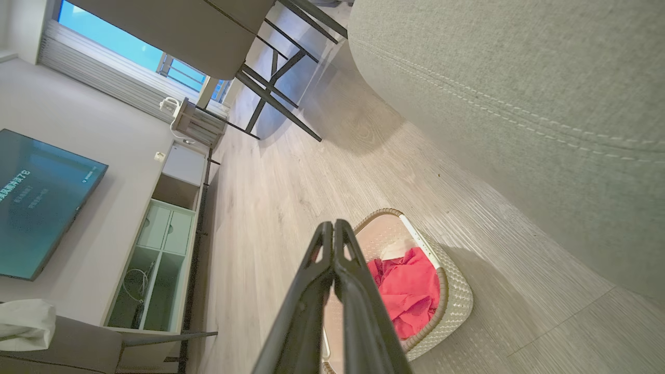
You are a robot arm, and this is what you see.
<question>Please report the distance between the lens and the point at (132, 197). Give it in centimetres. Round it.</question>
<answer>approx. 215 centimetres</answer>
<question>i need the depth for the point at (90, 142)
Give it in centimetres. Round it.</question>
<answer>approx. 233 centimetres</answer>
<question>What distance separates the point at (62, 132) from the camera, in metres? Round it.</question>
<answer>approx. 2.23 metres</answer>
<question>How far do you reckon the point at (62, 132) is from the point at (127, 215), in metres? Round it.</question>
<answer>approx. 1.14 metres</answer>
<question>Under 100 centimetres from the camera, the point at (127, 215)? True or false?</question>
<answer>false</answer>
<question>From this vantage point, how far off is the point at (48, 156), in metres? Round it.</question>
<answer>approx. 1.86 metres</answer>
